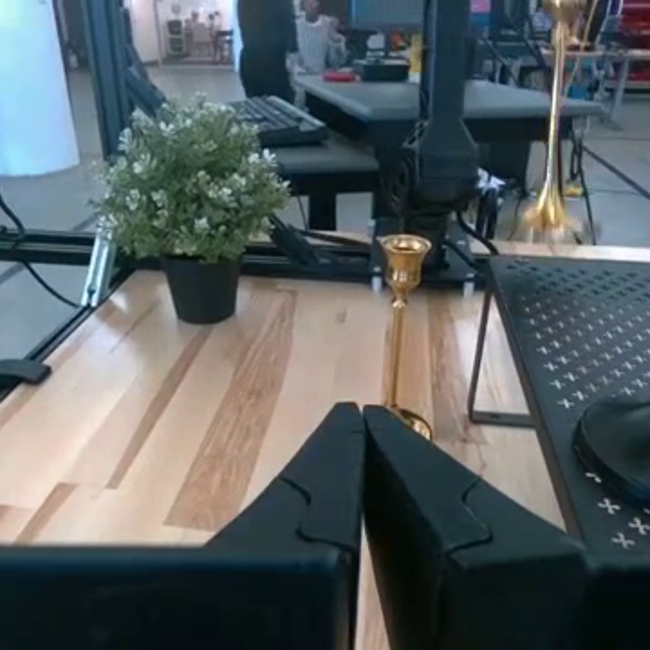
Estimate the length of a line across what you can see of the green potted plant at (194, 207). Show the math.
Physical span ≈ 14.7 cm
Endpoints: (108, 166), (254, 237)
Span in the image = √((254 − 108)² + (237 − 166)²) = 162 px
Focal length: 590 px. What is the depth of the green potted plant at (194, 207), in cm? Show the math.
Depth = focal length × physical span / span in the image = 590 × 14.7 / 162 = 53.5 cm
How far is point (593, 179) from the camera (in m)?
3.903
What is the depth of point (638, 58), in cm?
502.6
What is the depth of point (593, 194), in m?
3.630
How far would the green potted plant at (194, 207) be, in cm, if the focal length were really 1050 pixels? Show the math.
Depth = focal length × physical span / span in the image = 1050 × 14.7 / 162 = 95.3 cm
